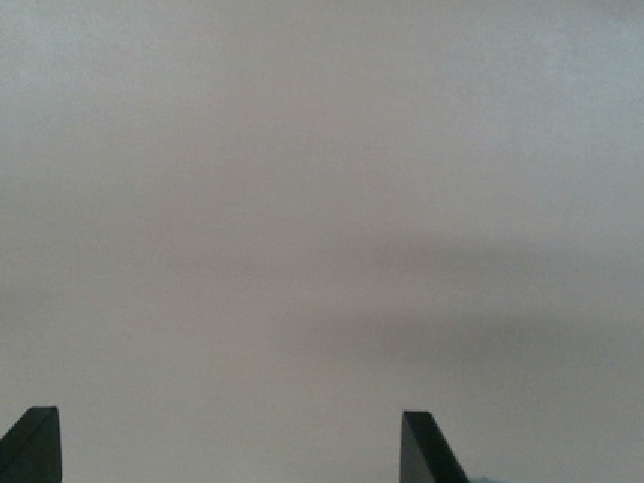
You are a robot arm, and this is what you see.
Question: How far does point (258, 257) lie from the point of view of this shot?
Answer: 554 mm

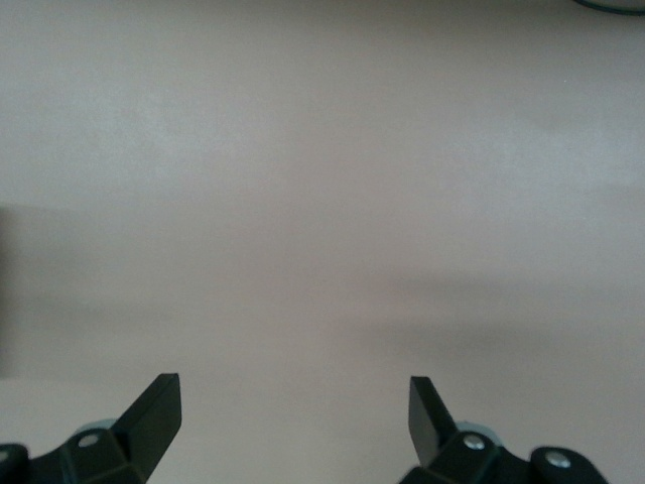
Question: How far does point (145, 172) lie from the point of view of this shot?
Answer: 534 mm

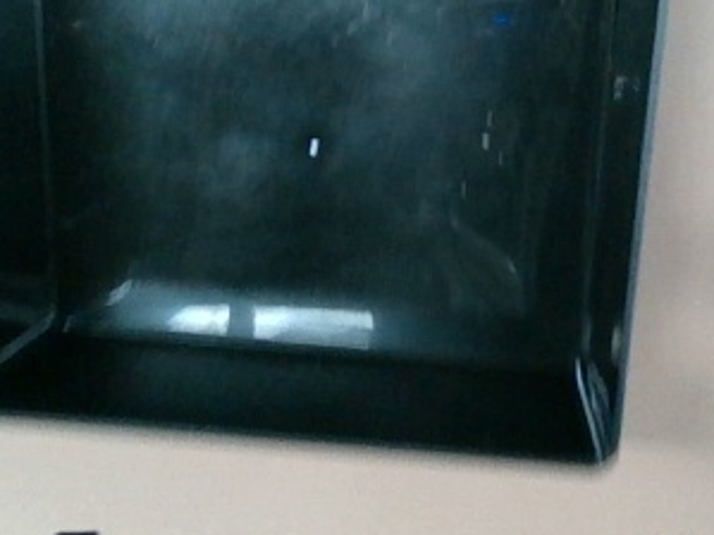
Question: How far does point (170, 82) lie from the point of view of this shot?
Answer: 487 mm

